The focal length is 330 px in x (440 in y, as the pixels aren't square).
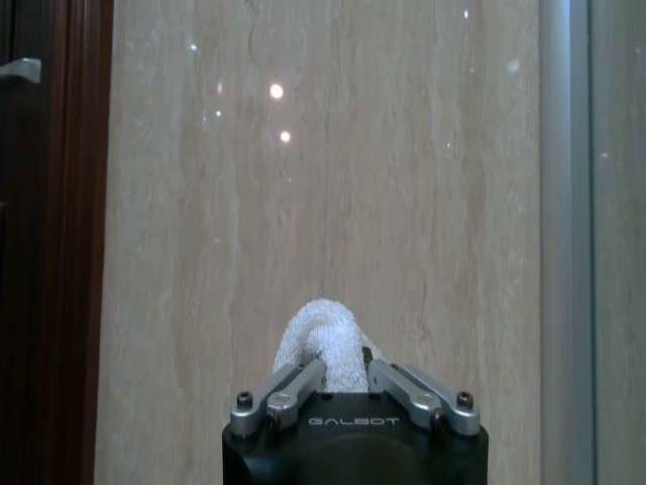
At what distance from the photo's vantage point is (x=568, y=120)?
1.218ft

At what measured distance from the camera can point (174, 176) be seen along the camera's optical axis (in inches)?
15.15

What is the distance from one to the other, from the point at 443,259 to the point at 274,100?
0.248 meters

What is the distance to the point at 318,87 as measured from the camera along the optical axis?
396 mm

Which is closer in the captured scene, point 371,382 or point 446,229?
point 371,382

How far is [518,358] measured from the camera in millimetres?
385

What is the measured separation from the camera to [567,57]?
0.378m

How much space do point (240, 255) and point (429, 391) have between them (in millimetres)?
280

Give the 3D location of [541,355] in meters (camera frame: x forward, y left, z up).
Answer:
(0.384, -0.254, -0.095)

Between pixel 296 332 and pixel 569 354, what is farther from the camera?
pixel 569 354

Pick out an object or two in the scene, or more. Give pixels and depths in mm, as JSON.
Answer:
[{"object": "towel", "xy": [325, 337], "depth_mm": 180}]

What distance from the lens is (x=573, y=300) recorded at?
357mm

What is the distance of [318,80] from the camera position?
39.7 cm

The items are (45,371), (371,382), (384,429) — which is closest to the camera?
(384,429)

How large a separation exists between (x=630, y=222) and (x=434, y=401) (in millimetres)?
356

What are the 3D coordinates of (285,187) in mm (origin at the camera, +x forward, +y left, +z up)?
(388, 49, 54)

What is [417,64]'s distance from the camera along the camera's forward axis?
402 mm

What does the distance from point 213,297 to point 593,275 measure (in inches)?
16.60
